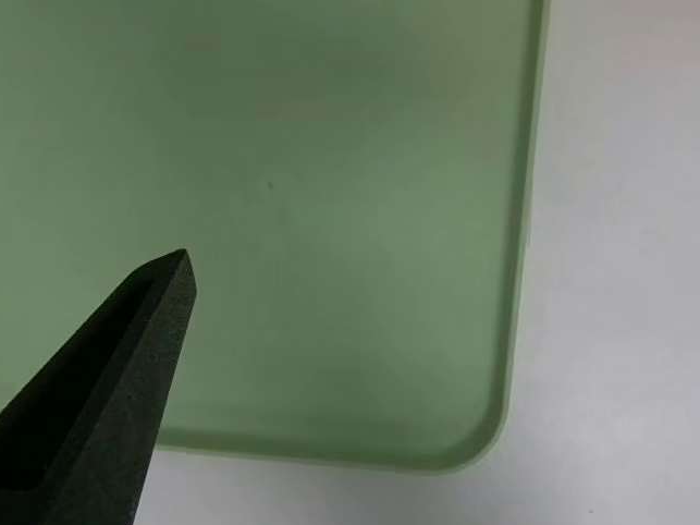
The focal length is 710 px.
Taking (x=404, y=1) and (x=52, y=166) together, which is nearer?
(x=404, y=1)

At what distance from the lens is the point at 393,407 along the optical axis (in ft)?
1.085

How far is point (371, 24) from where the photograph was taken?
0.318 m

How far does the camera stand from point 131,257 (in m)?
0.338

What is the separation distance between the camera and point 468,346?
1.064ft

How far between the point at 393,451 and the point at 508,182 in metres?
0.137

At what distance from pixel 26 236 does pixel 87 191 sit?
3.7 cm

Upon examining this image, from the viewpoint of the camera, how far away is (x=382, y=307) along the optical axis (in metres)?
0.327

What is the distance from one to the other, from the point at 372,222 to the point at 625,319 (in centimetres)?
12.5

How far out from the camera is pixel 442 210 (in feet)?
1.052

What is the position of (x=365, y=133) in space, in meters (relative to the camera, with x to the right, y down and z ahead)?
(0.007, -0.057, 0.322)

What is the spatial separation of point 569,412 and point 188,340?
0.183m

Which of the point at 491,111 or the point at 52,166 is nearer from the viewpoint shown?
the point at 491,111

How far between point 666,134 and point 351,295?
15.9 cm

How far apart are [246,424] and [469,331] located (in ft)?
0.378

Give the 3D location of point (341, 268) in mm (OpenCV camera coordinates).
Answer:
(-3, 3, 328)

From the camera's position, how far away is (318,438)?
336 mm

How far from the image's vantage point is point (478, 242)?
320mm

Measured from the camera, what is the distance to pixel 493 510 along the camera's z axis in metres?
0.331

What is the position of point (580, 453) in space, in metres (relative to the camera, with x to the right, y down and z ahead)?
(0.110, 0.091, 0.324)
